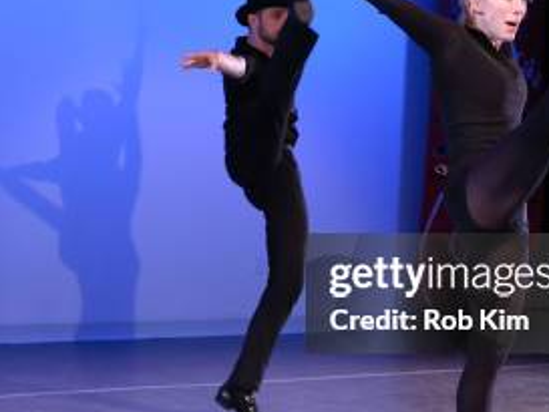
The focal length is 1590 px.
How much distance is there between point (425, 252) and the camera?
30.5 feet

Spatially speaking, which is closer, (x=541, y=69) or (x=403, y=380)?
(x=403, y=380)

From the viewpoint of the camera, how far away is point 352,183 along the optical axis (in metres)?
9.10

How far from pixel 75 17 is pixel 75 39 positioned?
0.36 ft

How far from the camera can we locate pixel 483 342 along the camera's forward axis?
12.7 feet

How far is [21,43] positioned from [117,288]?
1.36 meters

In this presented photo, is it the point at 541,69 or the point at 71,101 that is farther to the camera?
the point at 541,69

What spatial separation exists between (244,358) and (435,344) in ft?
10.8

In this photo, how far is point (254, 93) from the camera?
17.2 feet

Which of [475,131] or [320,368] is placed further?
[320,368]

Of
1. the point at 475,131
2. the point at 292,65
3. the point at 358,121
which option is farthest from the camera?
the point at 358,121

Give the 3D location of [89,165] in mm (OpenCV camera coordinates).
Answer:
(-932, -202, 7992)

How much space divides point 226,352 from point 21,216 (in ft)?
3.95

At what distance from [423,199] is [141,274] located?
1966 mm

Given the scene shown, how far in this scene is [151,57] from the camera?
823 centimetres

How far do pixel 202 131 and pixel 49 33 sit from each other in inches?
42.2

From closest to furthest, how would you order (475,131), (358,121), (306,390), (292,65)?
(475,131) < (292,65) < (306,390) < (358,121)

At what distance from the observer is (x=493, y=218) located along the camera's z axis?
3.80 m

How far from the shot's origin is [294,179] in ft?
17.4

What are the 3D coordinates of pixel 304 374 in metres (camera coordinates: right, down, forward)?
(0.13, 0.72, 6.88)

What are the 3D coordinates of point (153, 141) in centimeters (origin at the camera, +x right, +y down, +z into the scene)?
(-63, -33, 825)

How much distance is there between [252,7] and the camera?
5.36m

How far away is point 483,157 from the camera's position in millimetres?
3803
